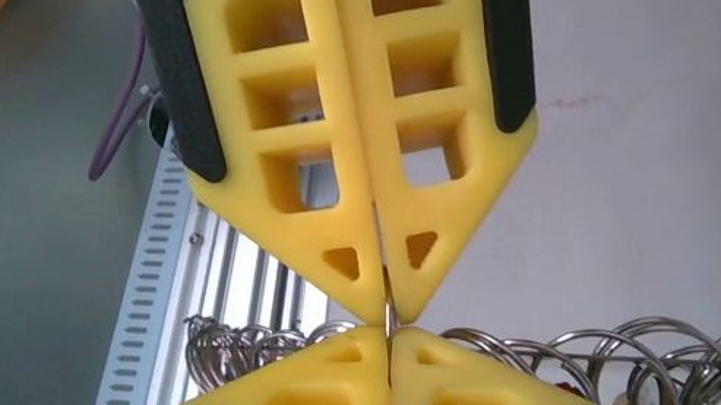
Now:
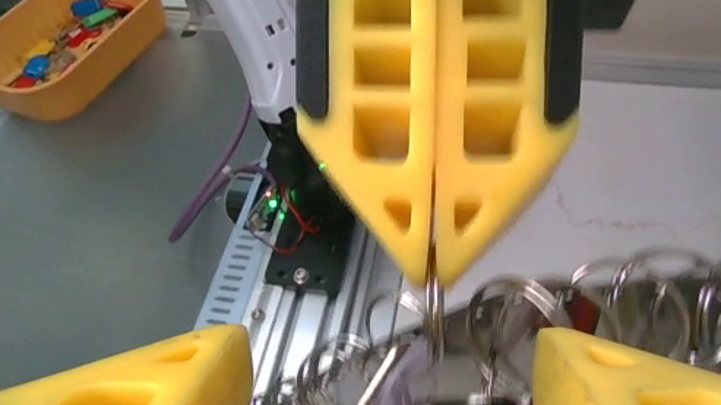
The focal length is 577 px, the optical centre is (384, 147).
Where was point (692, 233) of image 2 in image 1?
[637, 104]
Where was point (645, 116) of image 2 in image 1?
out of view
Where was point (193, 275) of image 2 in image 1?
[125, 206]
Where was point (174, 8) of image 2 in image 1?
out of view
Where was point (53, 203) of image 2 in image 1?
out of view
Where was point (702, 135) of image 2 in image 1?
out of view
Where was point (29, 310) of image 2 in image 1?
out of view
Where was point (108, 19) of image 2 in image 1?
out of view
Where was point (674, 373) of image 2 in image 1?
on the gripper
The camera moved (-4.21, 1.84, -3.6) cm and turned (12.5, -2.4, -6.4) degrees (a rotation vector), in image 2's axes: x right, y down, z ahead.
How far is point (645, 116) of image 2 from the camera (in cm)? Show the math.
Match in image 1: out of view, so can't triangulate
Depth by eye ≈ 62.6 cm
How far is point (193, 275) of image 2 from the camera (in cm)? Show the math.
Match in image 1: (125, 206)
Lens distortion: small
Corrected for the turn = (125, 206) rotated by (-12.5, 2.4, 6.4) degrees = (131, 306)
Disparity in x = 131 − 193 = -62 px
Pixels from centre = 131 − 384 = -253 px
Depth = (focal length × move right − pixels from centre × move ahead) / disparity = (577 × (-4.21) − (-253) × (-3.6)) / (-62) = (-2429.17 − 910.8) / (-62) = -3339.97 / (-62) = 53.9 cm
